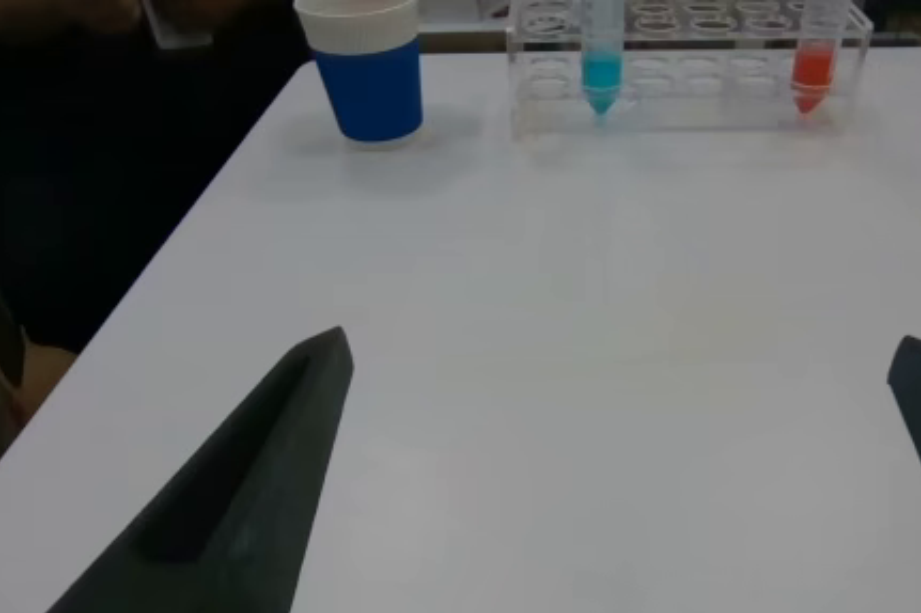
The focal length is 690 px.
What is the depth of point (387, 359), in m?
0.327
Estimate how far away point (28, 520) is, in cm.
26.6
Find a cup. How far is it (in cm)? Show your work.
Position in the image: (362, 95)
Edges: (322, 73), (418, 69)
Apparent size = sqrt((418 - 322)^2 + (73 - 69)^2) = 96 px
Actual size ≈ 6.1 cm
Distance from the camera = focal length * actual size / apparent size = 690 * 6.1 / 96 = 43.8 cm
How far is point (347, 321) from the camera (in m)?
0.348
